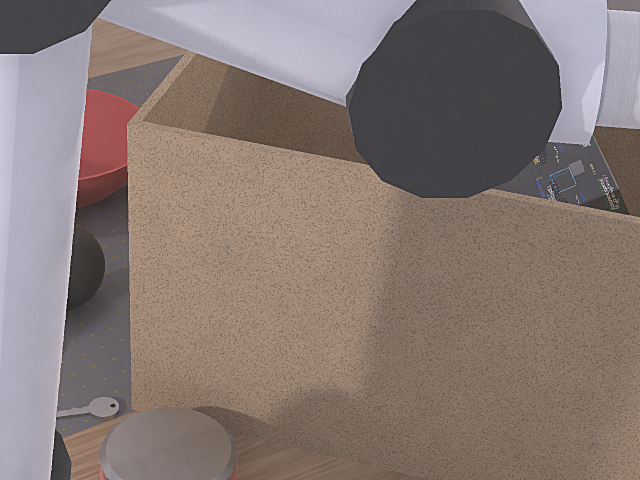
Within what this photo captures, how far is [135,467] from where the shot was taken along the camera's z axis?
2.706 feet

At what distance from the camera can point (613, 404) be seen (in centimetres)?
81.3

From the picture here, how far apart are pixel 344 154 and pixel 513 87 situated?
1.658ft

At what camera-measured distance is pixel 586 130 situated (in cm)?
58.9

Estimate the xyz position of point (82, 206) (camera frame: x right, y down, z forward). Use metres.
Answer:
(-0.193, -0.027, 1.107)

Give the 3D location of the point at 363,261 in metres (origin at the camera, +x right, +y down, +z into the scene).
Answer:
(0.026, 0.013, 0.806)

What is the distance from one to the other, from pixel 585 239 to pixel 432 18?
0.25 metres

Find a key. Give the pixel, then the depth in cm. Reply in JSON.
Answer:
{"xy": [94, 410], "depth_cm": 91.2}

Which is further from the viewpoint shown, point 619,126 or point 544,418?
point 544,418

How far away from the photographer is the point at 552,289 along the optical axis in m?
0.78

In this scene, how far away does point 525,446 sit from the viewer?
0.85m

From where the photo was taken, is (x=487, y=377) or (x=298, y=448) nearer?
(x=487, y=377)

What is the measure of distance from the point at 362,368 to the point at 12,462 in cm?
29.1

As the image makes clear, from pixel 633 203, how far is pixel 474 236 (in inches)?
11.42

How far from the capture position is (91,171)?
1164 mm

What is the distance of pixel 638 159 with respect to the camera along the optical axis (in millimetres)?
1004

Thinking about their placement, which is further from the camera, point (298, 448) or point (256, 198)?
point (298, 448)

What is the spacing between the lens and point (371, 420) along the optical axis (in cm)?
87.0
